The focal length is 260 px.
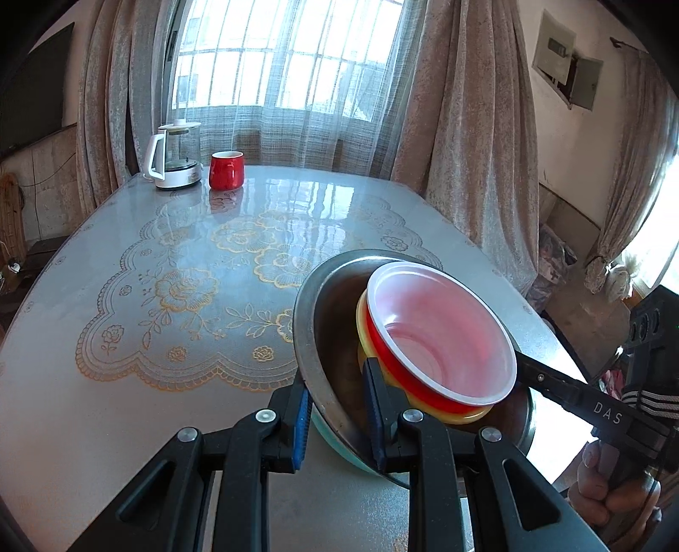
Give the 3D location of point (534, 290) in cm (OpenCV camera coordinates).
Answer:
(158.1, -4.8, 165.5)

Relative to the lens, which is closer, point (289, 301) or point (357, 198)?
point (289, 301)

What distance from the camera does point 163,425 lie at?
6.74 inches

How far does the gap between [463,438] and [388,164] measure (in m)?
1.184

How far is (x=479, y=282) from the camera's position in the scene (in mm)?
470

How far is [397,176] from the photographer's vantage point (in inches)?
39.89

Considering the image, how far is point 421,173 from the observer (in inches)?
39.29

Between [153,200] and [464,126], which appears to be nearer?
[153,200]

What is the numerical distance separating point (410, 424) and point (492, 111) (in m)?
1.158

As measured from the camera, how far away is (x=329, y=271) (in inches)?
6.03

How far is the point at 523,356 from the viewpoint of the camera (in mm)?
146

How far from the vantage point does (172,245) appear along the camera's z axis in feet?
1.185

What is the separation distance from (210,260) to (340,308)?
0.281 meters

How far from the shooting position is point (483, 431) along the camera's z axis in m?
0.065

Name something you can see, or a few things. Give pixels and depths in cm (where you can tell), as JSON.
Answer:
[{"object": "red mug", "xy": [226, 169], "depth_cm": 51.1}, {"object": "steel bowl", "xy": [331, 340], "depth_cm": 14.4}, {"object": "nested yellow bowl", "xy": [425, 404]}, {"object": "glass-topped table", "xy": [127, 382]}, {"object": "white kettle", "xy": [174, 156], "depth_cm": 48.7}]

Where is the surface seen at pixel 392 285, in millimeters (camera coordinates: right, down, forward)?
(36, -7, 169)

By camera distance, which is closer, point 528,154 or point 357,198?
point 357,198

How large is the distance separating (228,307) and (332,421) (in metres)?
0.244
